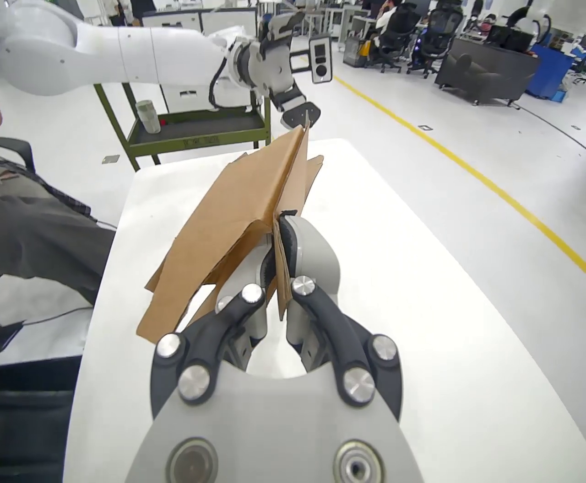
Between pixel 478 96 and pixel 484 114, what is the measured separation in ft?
0.819

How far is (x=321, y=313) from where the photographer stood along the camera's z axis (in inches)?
2.87

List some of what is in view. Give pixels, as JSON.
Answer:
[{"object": "carton", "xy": [238, 215]}]

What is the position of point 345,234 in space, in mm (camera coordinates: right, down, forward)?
(120, 0, 413)

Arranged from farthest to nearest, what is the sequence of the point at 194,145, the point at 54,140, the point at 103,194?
1. the point at 54,140
2. the point at 103,194
3. the point at 194,145

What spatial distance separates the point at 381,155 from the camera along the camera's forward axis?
1.736m

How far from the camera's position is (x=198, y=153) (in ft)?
4.774

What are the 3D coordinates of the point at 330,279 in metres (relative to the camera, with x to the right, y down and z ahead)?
(0.020, 0.019, 0.092)

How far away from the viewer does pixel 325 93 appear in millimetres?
2643

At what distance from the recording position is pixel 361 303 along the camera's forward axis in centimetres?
32.8

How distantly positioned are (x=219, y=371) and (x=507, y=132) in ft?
11.123

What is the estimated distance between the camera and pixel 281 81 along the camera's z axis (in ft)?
1.045

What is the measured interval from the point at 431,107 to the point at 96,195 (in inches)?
133.62

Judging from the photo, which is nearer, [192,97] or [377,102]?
[192,97]

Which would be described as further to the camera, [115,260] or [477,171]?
[477,171]

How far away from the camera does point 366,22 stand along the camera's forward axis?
10.713ft

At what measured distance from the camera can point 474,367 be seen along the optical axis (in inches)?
10.43

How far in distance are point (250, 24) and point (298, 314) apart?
1.867 metres
